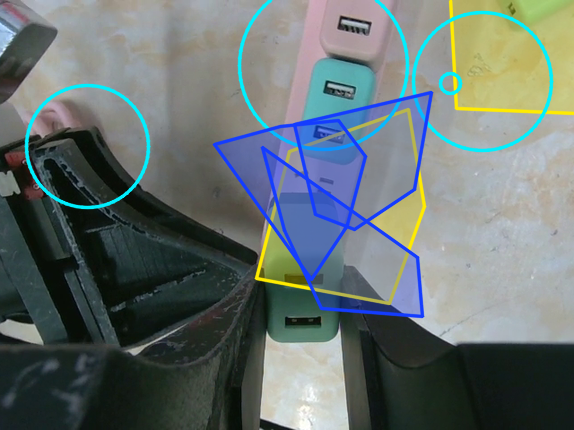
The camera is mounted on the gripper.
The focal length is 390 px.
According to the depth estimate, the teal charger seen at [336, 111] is 6.2 in from the camera.
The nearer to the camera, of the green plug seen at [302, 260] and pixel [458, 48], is the green plug seen at [302, 260].
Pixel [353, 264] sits 9.7 in from the camera.
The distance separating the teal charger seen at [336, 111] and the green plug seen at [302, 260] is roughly 2.7 in.
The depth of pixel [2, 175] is 6.2 in.
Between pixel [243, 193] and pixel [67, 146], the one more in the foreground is pixel [67, 146].
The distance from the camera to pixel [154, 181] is 10.7 in.
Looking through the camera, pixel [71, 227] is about 6.7 in away.
